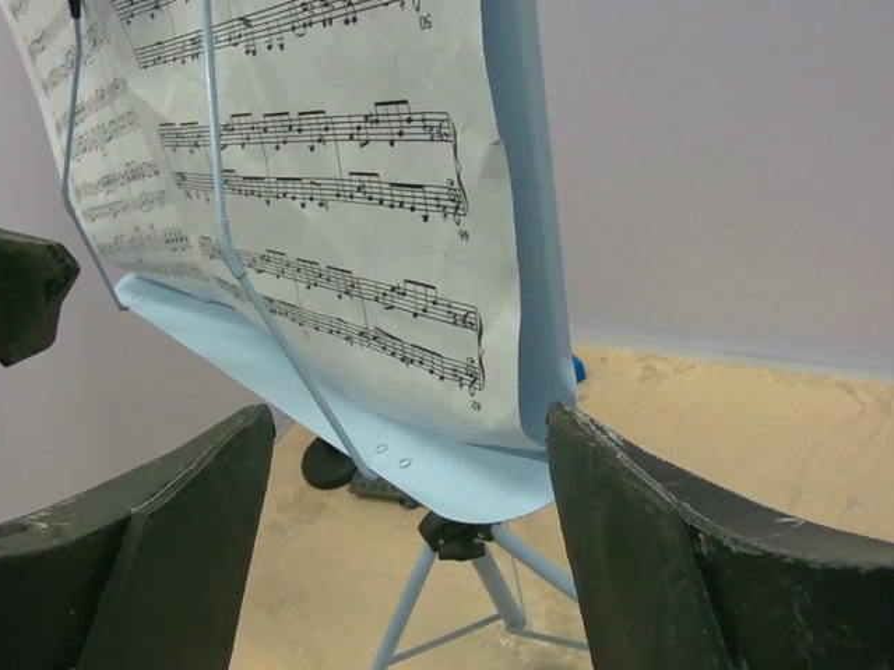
Euclidean distance, fingertips → the sheet music? Tell me briefly.
Answer: 88 millimeters.
